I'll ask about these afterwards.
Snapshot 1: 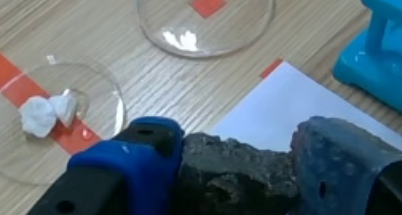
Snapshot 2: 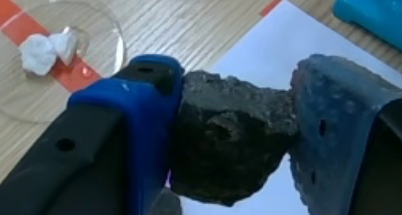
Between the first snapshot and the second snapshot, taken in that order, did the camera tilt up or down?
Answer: Down
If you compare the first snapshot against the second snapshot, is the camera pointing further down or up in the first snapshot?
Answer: Up
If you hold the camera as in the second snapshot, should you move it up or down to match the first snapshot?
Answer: Up
